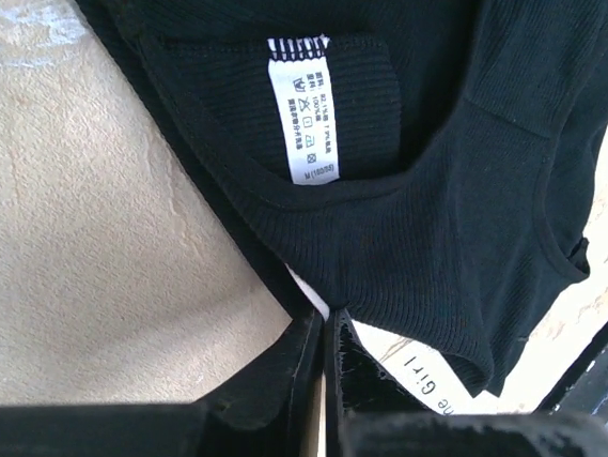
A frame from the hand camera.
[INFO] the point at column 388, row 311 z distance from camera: 15.2 centimetres
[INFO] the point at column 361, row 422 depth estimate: 3.2 centimetres
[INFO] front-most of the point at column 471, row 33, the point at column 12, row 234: the point at column 12, row 234
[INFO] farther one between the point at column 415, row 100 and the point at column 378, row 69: the point at column 415, row 100
